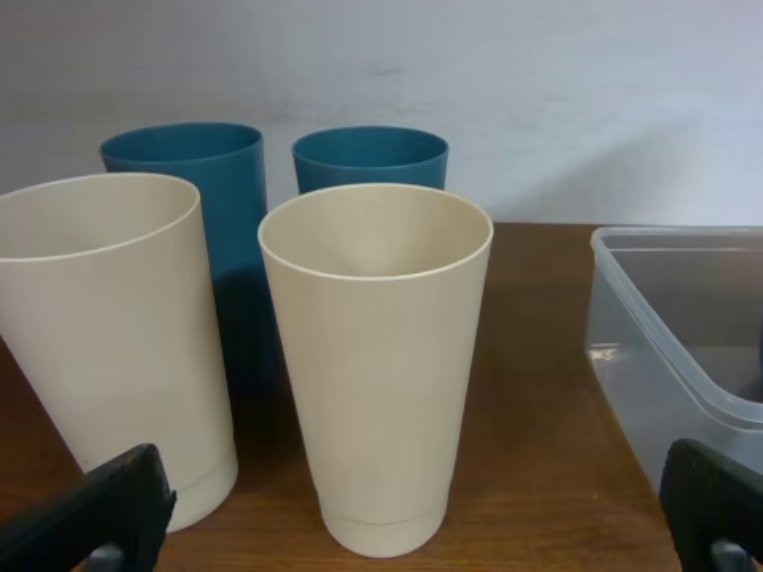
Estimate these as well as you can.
Operator: Which way should the wrist camera pan, right or left, to push the cream cups out of the image soonest?
Robot: Right
Operator: Would shifting the gripper to the left, as the camera sees it, shrink its sideways misalignment with the cream cups?
Robot: Yes
